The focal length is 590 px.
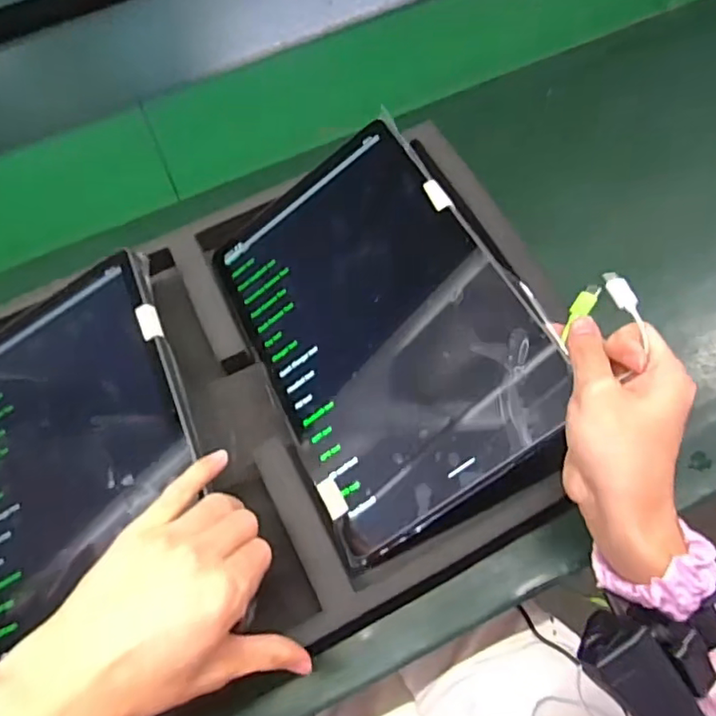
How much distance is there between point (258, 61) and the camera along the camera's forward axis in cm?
57.9

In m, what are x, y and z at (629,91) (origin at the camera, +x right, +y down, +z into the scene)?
(0.243, -0.238, 0.507)

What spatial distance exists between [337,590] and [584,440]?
163 mm

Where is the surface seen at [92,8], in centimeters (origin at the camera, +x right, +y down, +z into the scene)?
(-28.5, -37.9, 64.9)

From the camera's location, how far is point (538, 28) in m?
0.55

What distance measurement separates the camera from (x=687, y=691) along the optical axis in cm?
27.1

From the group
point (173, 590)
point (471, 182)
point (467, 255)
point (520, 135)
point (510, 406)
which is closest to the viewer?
point (173, 590)

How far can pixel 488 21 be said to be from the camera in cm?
56.8

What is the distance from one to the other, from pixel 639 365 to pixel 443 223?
15.0cm

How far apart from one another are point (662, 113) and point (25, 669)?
1.901 feet

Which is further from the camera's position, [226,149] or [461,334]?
[226,149]

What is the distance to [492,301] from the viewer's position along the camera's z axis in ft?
1.14

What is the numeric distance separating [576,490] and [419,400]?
10.0cm

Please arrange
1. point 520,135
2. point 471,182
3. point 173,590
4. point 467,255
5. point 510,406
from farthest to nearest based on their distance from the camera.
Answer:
1. point 520,135
2. point 471,182
3. point 467,255
4. point 510,406
5. point 173,590

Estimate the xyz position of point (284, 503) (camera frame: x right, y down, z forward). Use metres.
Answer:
(-0.043, 0.088, 0.368)

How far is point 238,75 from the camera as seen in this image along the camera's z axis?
0.57 m

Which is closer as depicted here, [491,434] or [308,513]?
[491,434]

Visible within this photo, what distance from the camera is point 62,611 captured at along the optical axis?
0.27m

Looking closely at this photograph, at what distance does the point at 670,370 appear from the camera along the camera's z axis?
11.56 inches

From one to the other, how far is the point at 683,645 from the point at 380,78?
49.5 centimetres

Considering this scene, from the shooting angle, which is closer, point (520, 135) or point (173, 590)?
point (173, 590)

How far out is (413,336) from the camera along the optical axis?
0.36 metres

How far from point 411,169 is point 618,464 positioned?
0.23 m
